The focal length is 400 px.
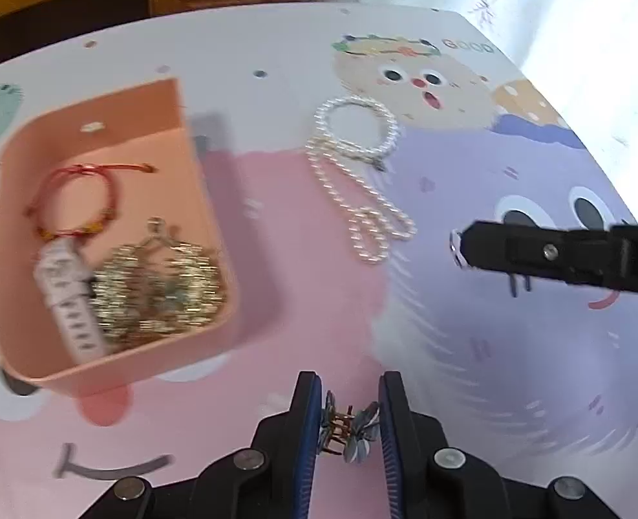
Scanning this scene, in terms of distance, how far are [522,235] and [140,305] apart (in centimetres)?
19.3

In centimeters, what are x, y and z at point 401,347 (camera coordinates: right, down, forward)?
(4.8, 5.2, 22.7)

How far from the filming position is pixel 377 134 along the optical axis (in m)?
0.312

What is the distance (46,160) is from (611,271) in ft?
1.072

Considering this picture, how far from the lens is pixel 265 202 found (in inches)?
10.31

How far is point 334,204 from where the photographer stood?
27.0 centimetres

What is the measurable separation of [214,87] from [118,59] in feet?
0.388

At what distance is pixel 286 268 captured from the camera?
24.1 centimetres

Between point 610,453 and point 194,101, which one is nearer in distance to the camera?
point 610,453

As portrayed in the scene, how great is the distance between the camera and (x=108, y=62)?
31.5cm

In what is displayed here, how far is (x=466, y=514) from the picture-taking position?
5.5 centimetres

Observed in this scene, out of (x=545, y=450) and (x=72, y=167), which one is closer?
(x=545, y=450)

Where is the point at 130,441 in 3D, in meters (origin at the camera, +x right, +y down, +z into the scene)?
(-0.101, 0.094, 0.177)

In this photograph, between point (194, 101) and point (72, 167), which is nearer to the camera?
point (72, 167)

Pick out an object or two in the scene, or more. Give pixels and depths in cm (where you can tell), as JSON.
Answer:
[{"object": "table", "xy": [491, 353], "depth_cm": 23.4}, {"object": "pearl necklace", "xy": [353, 151]}]

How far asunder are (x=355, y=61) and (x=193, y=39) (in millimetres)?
167

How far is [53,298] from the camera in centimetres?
15.1

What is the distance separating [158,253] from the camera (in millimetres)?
227
